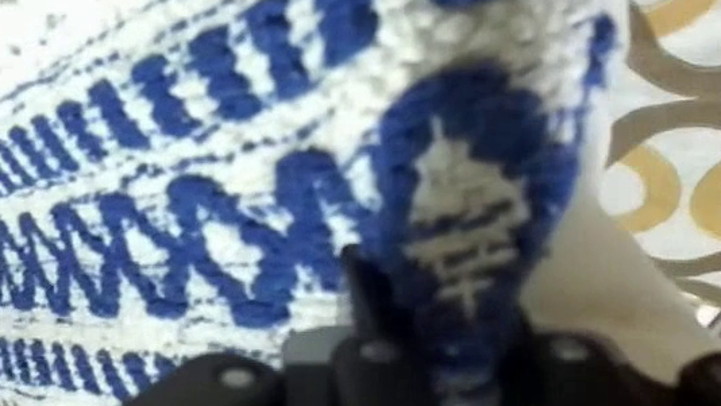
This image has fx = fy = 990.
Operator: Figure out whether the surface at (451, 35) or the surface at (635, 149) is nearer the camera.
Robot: surface at (451, 35)
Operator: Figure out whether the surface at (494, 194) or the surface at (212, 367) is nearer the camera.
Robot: surface at (212, 367)
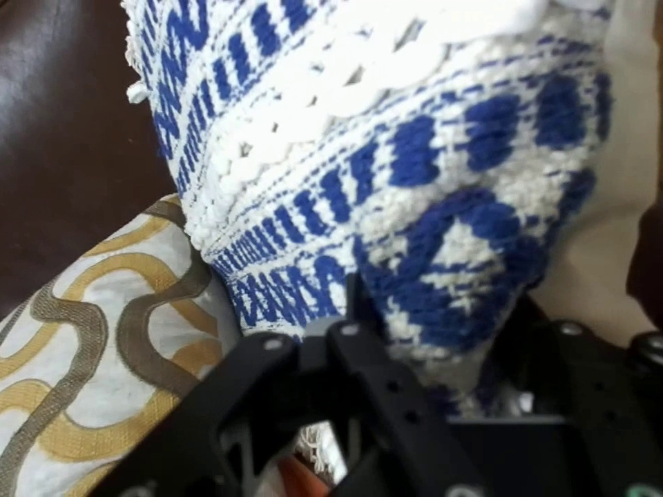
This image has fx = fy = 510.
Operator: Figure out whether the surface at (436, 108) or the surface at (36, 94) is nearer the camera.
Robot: surface at (436, 108)
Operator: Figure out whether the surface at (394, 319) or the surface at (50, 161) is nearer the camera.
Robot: surface at (394, 319)
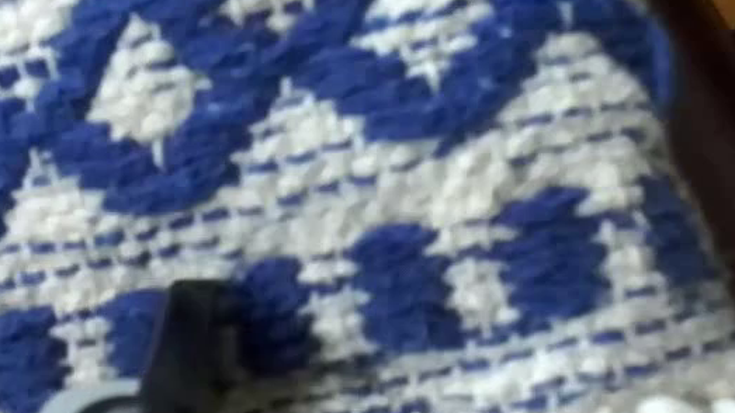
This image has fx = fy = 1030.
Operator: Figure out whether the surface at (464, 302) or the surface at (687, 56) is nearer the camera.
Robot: surface at (464, 302)
